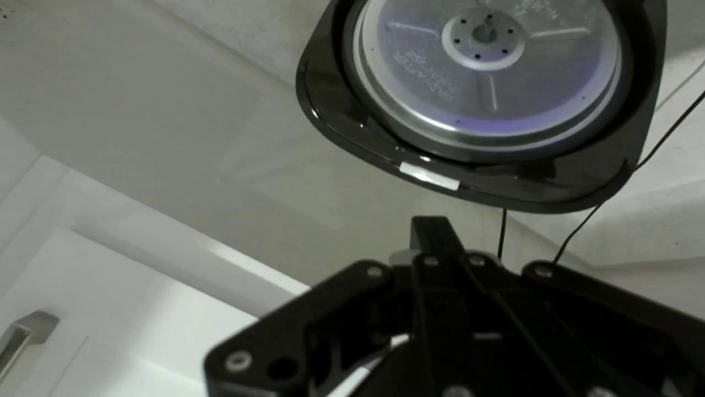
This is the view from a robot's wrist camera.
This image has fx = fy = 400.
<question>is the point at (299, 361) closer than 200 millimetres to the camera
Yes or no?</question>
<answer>yes</answer>
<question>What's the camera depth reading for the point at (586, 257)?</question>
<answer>902 millimetres</answer>
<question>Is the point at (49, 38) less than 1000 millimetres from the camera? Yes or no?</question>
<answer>yes</answer>
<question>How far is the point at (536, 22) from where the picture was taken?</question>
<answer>297 millimetres</answer>
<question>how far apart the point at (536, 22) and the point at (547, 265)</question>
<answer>244 millimetres</answer>
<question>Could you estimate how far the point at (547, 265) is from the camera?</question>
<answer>121 millimetres</answer>
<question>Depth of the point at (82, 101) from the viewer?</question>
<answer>604 millimetres</answer>
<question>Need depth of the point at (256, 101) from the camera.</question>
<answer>704 millimetres</answer>
